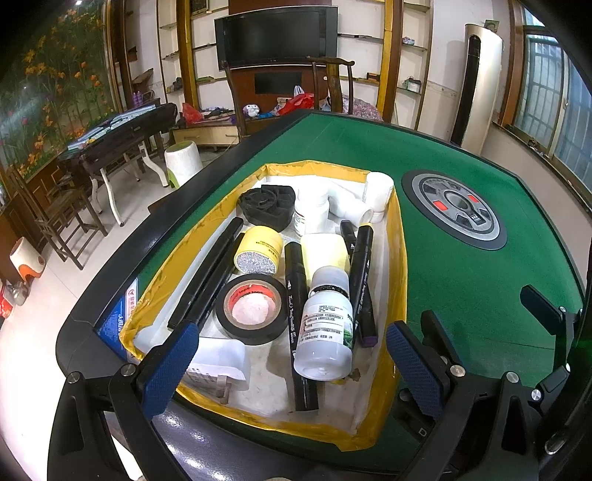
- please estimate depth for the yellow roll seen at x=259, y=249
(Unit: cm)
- 18.9 cm
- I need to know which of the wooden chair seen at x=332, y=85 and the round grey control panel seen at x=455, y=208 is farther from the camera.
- the wooden chair
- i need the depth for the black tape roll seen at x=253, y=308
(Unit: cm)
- 19.5 cm
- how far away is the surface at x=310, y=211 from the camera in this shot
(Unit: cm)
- 22.0 cm
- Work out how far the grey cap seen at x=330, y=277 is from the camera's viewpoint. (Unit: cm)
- 16.3 cm
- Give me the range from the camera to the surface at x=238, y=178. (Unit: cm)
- 35.0 cm
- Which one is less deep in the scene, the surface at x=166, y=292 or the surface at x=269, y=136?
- the surface at x=166, y=292
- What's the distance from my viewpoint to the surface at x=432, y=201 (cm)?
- 32.1 cm
